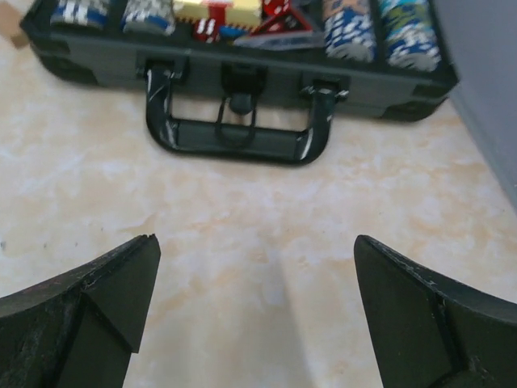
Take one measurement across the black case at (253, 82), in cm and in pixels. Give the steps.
True span ~ 31.0 cm
Endpoints: (63, 79), (452, 87)
Span in the image = sqrt((452 - 63)**2 + (87 - 79)**2) = 389 px
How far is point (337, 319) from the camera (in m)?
0.22
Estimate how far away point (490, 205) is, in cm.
27.9
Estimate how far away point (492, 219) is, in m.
0.27
